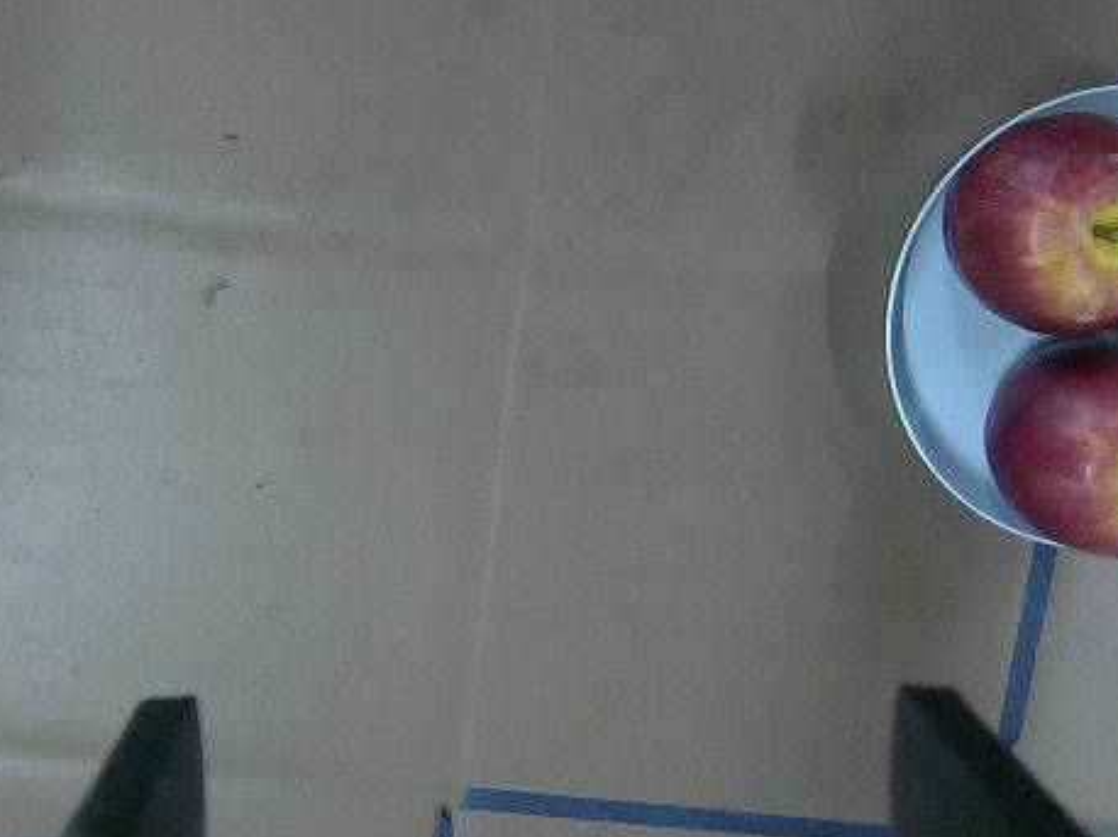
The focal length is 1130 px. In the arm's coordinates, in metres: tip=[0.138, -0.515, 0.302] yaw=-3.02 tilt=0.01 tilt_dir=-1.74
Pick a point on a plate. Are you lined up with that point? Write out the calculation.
Plate: at (926, 384)
Spot straight below the gripper: (486, 393)
Gap right in the picture ≈ 0.179 m
Gap up in the picture ≈ 0.001 m
Picture right, in the arm's axes = (cos(yaw), sin(yaw)) = (cos(-3.02), sin(-3.02)) = (-0.993, -0.121)
Picture up, in the arm's axes = (-sin(yaw), cos(yaw)) = (0.121, -0.993)
Move = gap right × picture right + gap up × picture up = 0.179 × (-0.993, -0.121) + 0.001 × (0.121, -0.993) = (-0.178, -0.023) m
New position = tip + move = (0.138, -0.515) + (-0.178, -0.023) = (-0.040, -0.538) m
Length of the move = √((-0.178)² + (-0.023)²) = 0.179 m
Lined up (within 0.02 m)? 0.179 ≥ 0.02, so no
